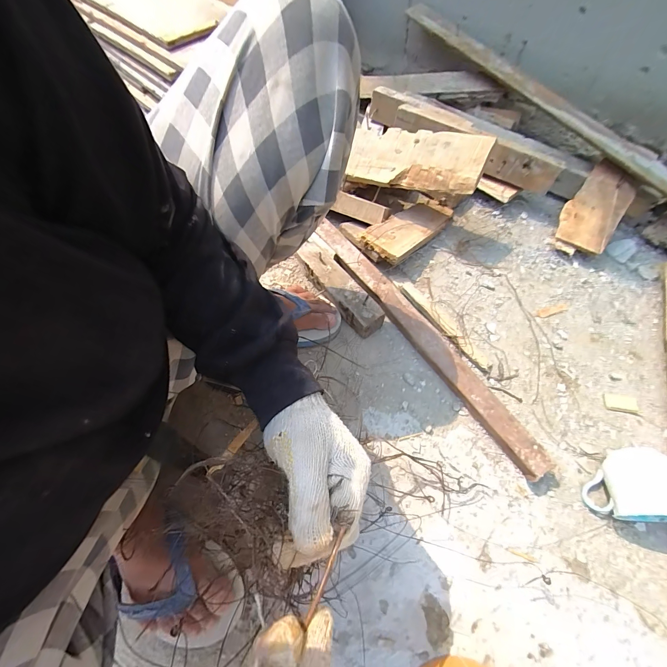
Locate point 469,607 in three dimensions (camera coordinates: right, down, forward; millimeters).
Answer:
(156, 315, 363)

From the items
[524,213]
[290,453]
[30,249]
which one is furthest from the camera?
[524,213]

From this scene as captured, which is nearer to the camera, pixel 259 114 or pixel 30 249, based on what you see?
pixel 30 249

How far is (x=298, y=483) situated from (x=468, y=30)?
87.0cm

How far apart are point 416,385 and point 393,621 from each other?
0.287 metres

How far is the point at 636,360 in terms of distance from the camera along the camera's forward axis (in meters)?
0.485

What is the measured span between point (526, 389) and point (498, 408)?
87 mm

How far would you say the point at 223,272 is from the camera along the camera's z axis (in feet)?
0.888

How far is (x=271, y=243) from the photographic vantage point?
1.045 feet

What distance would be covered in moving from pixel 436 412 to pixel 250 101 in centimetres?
43.1

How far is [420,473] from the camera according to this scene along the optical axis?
430 mm

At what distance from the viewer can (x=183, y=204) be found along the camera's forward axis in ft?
0.786

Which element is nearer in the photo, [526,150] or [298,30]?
[298,30]

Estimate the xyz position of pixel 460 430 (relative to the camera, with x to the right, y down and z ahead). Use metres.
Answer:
(0.183, 0.139, 0.455)

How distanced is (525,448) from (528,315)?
0.234 m

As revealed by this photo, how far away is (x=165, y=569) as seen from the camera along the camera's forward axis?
0.353 meters

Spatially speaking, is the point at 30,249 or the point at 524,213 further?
the point at 524,213

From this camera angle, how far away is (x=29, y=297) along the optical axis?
0.137m

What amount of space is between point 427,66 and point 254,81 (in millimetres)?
711

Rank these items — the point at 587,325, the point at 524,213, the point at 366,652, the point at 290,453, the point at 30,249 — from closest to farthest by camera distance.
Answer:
1. the point at 30,249
2. the point at 290,453
3. the point at 366,652
4. the point at 587,325
5. the point at 524,213

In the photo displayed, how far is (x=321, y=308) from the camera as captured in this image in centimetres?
53.0

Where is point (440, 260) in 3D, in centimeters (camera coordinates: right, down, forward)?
(20.2, -13.7, 59.6)

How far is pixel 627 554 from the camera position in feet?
1.247
